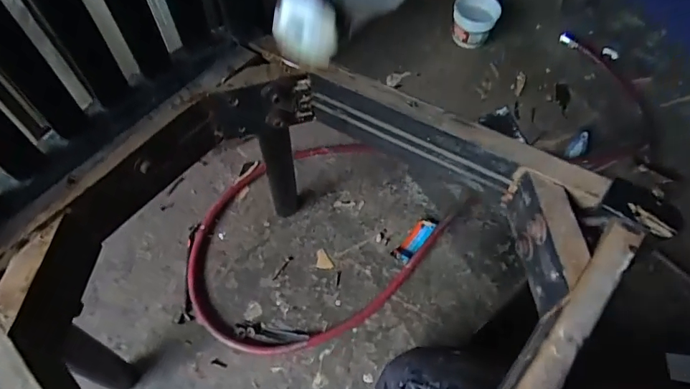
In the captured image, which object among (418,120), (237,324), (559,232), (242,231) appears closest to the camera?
(559,232)

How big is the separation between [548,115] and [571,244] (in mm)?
644

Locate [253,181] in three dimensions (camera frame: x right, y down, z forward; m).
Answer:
(-0.165, -0.023, 0.861)

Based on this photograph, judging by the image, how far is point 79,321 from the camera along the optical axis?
721 millimetres

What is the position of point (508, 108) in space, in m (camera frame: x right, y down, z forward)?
(0.318, -0.168, 0.927)

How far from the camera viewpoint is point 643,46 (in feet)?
3.22

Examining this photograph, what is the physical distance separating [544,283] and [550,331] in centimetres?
5.5

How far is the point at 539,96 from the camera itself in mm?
947

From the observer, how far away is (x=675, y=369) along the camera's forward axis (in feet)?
1.50

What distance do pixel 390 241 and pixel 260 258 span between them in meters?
0.22

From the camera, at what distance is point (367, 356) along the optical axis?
70.6cm

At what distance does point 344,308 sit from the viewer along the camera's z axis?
74.3 centimetres

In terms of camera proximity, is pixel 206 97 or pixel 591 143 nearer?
pixel 206 97

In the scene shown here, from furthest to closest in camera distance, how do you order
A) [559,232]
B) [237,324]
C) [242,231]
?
[242,231] > [237,324] > [559,232]

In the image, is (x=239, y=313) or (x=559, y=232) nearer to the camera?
(x=559, y=232)

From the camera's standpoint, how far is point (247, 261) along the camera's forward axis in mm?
784

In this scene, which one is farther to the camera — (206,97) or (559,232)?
(206,97)

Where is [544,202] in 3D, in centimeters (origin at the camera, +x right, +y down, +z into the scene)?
(14.8, 0.6, 35.6)

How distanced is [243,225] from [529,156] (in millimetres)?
550

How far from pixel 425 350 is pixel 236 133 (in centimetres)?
36.0

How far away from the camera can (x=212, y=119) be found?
1.455ft

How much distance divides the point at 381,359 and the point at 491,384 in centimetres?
22.2

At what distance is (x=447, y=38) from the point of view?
99.6 centimetres
